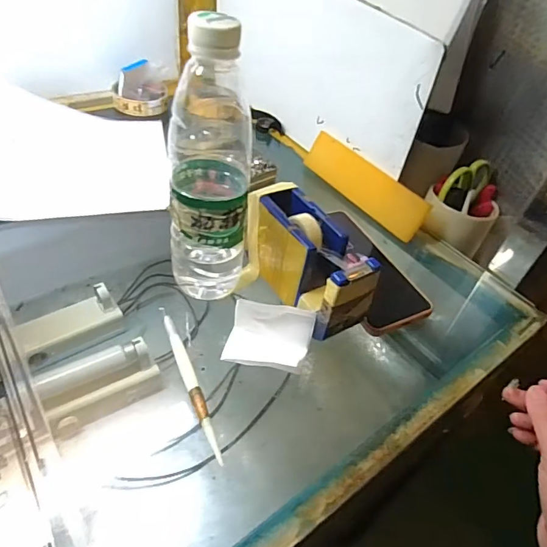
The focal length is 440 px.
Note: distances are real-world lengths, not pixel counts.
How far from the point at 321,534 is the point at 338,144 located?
0.885 meters

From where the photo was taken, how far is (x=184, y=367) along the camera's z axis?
0.339m

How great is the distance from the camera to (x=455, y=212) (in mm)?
498

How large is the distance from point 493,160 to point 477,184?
0.033m

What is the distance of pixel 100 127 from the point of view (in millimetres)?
581

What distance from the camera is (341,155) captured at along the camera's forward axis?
0.554 m

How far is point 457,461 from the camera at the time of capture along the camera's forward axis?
1052 millimetres

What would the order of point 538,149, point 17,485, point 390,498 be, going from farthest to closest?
point 390,498
point 538,149
point 17,485

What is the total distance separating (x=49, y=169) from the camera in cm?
52.6

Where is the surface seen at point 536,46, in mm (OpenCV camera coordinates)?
(276, -238, 457)

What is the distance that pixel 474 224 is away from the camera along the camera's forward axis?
507 millimetres

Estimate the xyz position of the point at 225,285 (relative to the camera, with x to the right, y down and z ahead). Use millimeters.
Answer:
(-47, 12, 424)

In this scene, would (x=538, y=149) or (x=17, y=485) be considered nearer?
(x=17, y=485)

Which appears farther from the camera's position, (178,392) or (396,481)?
(396,481)

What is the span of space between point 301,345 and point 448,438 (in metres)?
0.880

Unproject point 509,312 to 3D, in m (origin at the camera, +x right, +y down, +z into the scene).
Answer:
(0.253, 0.042, 0.466)

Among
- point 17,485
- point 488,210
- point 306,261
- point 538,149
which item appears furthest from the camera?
point 488,210

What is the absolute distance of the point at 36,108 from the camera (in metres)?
0.547

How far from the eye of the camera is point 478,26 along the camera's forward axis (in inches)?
20.11

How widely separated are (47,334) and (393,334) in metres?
0.464

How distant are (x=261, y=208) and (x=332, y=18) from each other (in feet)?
0.934

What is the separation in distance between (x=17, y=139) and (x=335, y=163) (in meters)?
0.389

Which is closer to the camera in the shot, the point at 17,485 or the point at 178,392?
the point at 17,485
